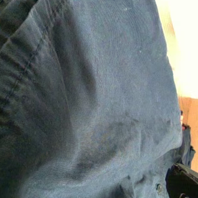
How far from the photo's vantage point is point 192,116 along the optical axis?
1.062 m

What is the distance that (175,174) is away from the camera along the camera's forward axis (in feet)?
0.304

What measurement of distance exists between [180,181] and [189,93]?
3.155ft

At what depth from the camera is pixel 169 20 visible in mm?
437

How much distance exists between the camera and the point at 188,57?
2.055ft

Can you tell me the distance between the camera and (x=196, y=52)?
0.589m

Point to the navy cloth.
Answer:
(77, 116)

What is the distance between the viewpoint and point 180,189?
0.289 ft

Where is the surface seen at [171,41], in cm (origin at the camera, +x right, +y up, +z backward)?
(15.7, 12.7, -47.1)

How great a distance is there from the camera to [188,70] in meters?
0.716

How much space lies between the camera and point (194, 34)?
504 millimetres

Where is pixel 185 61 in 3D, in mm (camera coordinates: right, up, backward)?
(259, 113, -650)
